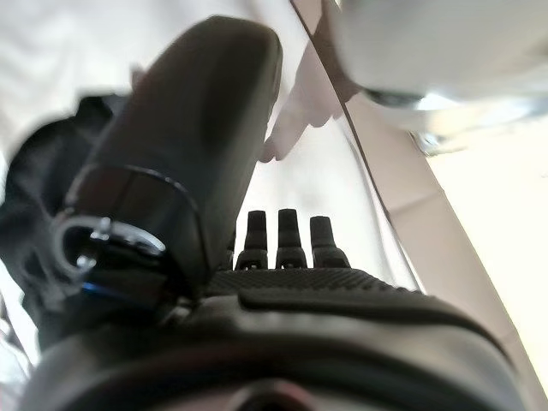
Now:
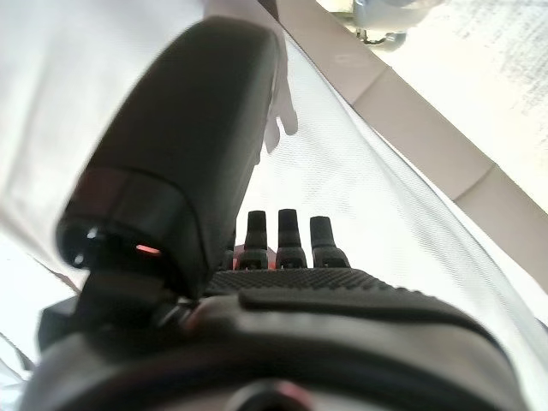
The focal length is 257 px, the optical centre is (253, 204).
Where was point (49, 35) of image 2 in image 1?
[127, 55]
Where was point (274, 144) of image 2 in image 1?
hidden
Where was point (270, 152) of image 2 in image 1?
hidden
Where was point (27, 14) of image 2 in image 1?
[115, 29]
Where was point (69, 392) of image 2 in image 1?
on the gripper
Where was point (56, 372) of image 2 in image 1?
on the gripper
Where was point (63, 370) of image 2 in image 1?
on the gripper
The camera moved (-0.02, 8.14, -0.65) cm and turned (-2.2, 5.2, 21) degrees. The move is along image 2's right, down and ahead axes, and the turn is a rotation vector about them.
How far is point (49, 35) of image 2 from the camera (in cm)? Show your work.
Same point in image 1: (127, 55)
Lens distortion: small
Without the rotation = (127, 55) rotated by (2.2, -5.2, -21) degrees = (42, 97)
Disparity in y = 97 - 35 = 62 px
Pixels from centre = 97 - 204 = -107 px
Depth = (focal length · move down - pixels from centre · move ahead) / disparity = (257 · 8.14 - (-107) · (-0.65)) / 62 = (2091.98 - 69.55) / 62 = 2022.43 / 62 = 32.6 cm
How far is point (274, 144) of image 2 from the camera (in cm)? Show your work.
Same point in image 1: hidden, so can't triangulate
Estimated depth ≈ 31.9 cm
